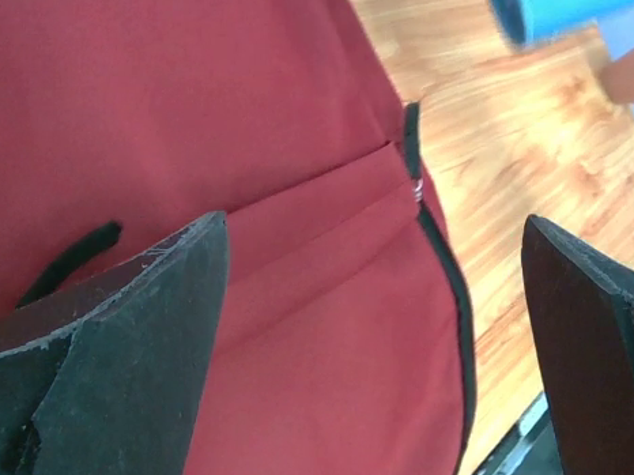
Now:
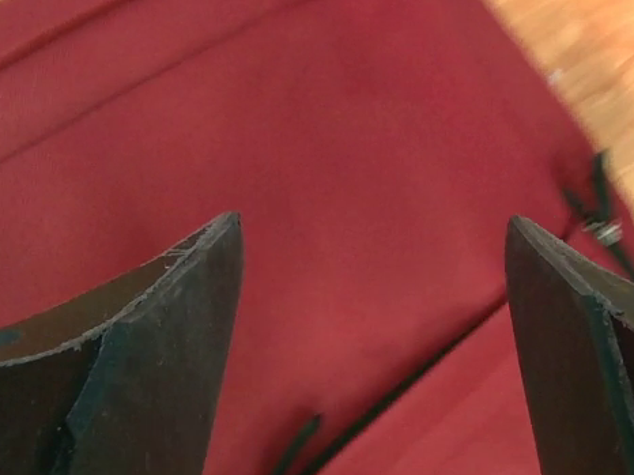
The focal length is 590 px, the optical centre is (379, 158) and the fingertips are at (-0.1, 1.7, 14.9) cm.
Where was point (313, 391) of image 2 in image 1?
[117, 205]
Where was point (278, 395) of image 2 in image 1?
[79, 198]
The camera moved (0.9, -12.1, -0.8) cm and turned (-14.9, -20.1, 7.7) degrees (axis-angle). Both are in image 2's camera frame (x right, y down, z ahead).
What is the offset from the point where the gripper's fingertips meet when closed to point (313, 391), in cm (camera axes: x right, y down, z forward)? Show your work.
Match in image 1: (117, 205)
Lens distortion: small
Without the rotation = (117, 205) rotated by (14.9, 20.1, -7.7) degrees = (337, 71)
Shift in y = 71 - 391 = -320 px
Pixels from centre = 71 - 158 = -87 px
Depth = (focal length * move down - pixels from centre * move ahead) / shift = (590 * (-12.1) - (-87) * (-0.8)) / (-320) = (-7139 - 69.6) / (-320) = -7208.6 / (-320) = 22.5 cm
Right of the camera = (x - centre x) * depth / focal length = (313 - 379) * 22.5 / 590 = -2.5 cm
Down from the camera = (y - centre y) * depth / focal length = (391 - 158) * 22.5 / 590 = 8.9 cm
From the fingertips = (right, down, depth) - fingertips = (-2.5, 8.9, 22.5) - (-0.1, 1.7, 14.9) = (-2.4, 7.2, 7.6) cm
Between the fingers? no
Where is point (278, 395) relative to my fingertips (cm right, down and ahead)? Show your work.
Match in image 1: (79, 198)
Lens distortion: small
Without the rotation = (79, 198) rotated by (14.9, 20.1, -7.7) degrees = (304, 69)
Shift in y = 69 - 395 = -326 px
Pixels from centre = 69 - 158 = -89 px
Depth = (focal length * move down - pixels from centre * move ahead) / shift = (590 * (-12.1) - (-89) * (-0.8)) / (-326) = (-7139 - 71.2) / (-326) = -7210.2 / (-326) = 22.1 cm
Right of the camera = (x - centre x) * depth / focal length = (278 - 379) * 22.1 / 590 = -3.8 cm
Down from the camera = (y - centre y) * depth / focal length = (395 - 158) * 22.1 / 590 = 8.9 cm
From the fingertips = (right, down, depth) - fingertips = (-3.8, 8.9, 22.1) - (-0.1, 1.7, 14.9) = (-3.7, 7.2, 7.2) cm
Between the fingers? no
